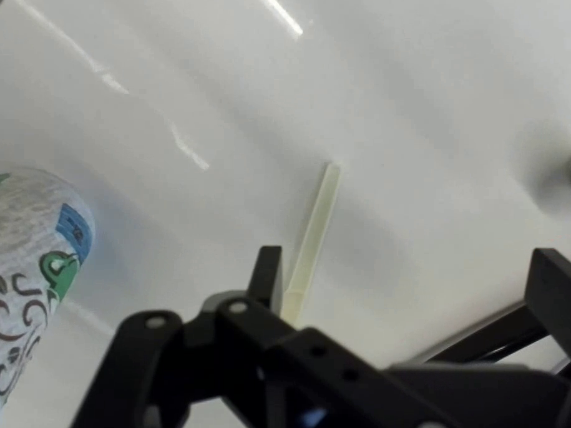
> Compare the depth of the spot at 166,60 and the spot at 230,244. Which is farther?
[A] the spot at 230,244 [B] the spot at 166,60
A
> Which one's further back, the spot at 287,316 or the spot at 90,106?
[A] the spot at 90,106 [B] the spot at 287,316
B
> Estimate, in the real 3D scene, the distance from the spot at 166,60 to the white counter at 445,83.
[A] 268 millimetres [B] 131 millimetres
B
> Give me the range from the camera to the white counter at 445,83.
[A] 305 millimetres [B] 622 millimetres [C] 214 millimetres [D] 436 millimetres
C
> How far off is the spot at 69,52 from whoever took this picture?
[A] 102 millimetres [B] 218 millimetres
B
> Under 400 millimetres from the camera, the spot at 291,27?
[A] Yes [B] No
A
